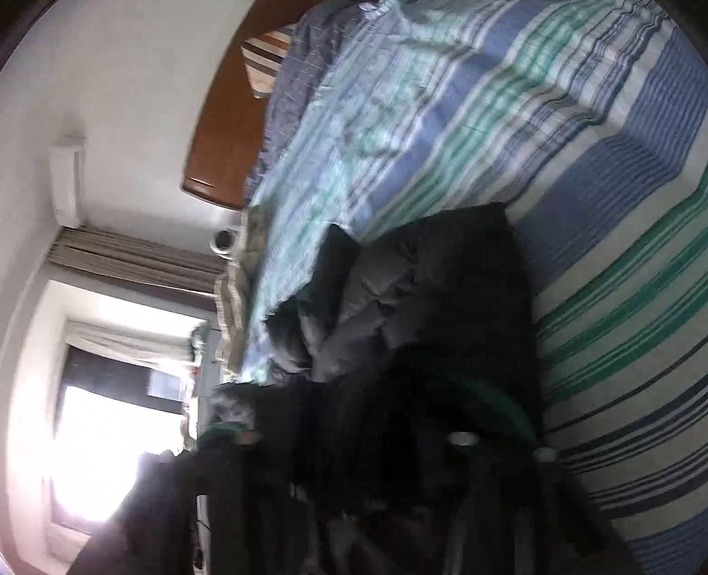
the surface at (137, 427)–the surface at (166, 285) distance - 151.9cm
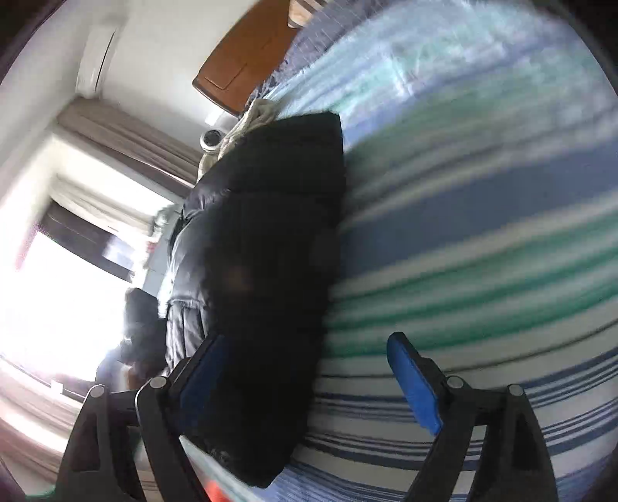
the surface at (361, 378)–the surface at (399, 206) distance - 12.2cm
